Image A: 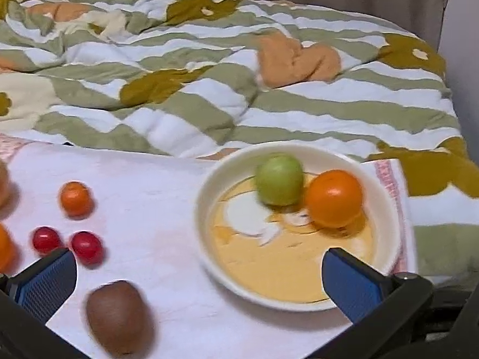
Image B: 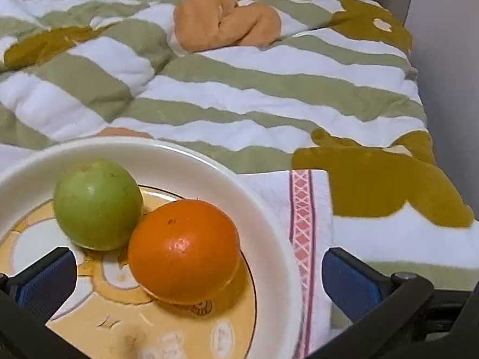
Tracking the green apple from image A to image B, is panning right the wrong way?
Yes

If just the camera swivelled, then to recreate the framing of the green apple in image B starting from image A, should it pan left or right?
Right

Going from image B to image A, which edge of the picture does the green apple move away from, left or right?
Left

